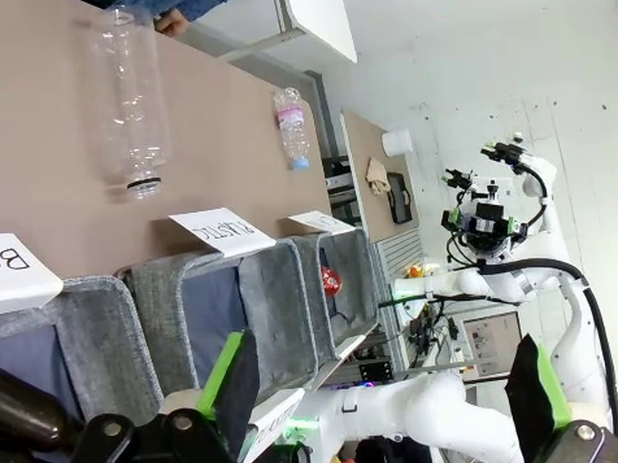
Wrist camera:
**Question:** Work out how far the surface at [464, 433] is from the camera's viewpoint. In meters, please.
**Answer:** 0.804

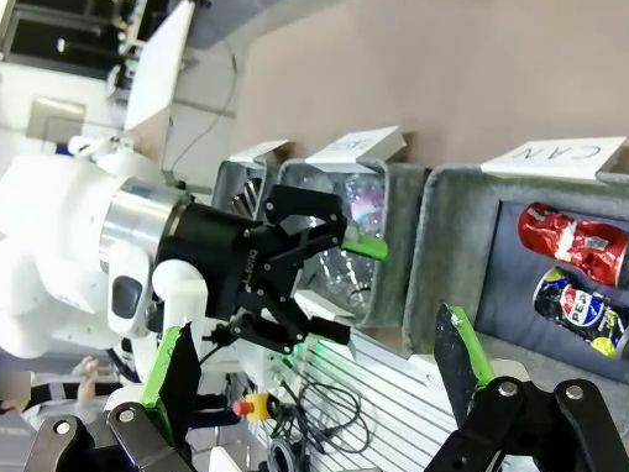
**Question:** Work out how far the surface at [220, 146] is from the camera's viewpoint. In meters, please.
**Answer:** 3.145

